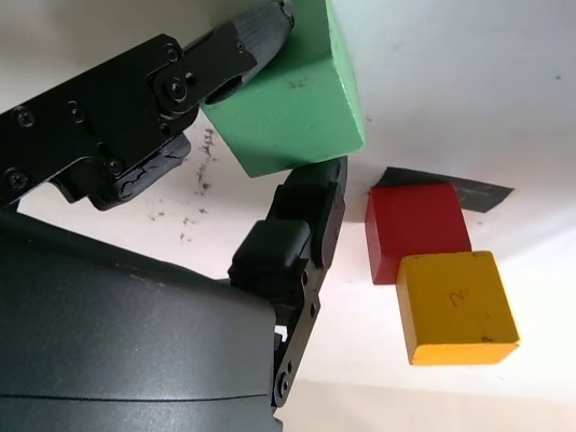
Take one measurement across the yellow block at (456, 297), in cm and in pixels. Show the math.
Physical span ≈ 5.6 cm
Endpoints: (454, 254), (460, 364)
Apparent span = √((460 - 454)² + (364 - 254)²) = 110 px
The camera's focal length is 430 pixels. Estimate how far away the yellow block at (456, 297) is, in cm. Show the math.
Depth = focal length · physical span / apparent span = 430 · 5.6 / 110 = 21.9 cm
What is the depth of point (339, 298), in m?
0.41
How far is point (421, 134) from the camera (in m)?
0.22
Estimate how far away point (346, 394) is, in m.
0.65
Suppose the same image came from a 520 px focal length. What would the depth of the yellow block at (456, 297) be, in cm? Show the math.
Depth = focal length · physical span / apparent span = 520 · 5.6 / 110 = 26.5 cm
